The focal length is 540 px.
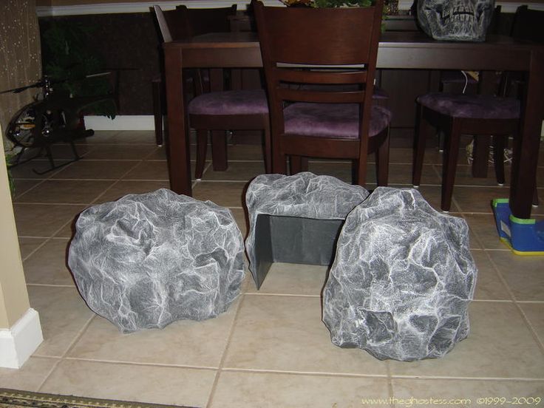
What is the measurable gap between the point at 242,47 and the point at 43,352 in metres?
1.24

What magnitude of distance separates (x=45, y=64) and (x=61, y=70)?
260 millimetres

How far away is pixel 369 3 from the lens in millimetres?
2141

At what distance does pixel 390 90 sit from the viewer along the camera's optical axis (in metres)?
3.36

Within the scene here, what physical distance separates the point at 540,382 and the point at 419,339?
0.30 meters

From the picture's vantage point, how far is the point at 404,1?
3754 mm

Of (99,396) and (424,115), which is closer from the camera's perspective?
(99,396)

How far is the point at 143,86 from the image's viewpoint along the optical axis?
13.2 feet

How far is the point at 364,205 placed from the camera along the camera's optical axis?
1.47 meters

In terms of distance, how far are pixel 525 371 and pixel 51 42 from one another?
3337 millimetres

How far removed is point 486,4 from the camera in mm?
2061

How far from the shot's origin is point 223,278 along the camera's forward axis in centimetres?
159

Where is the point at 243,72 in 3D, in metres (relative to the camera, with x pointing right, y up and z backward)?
(-0.18, 0.82, -3.36)

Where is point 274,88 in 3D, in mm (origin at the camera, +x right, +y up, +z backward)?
(9, 422, -1976)

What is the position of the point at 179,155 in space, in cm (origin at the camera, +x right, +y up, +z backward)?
(-38, 20, -222)

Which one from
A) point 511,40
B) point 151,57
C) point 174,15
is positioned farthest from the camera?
point 151,57

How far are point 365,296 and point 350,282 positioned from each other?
51mm

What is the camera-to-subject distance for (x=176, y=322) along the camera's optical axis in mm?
1587

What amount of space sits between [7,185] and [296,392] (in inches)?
33.7

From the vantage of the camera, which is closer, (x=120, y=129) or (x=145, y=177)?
(x=145, y=177)

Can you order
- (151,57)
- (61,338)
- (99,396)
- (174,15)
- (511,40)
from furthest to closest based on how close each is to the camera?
1. (151,57)
2. (174,15)
3. (511,40)
4. (61,338)
5. (99,396)

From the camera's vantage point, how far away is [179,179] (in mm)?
2268

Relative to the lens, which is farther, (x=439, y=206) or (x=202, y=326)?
(x=439, y=206)
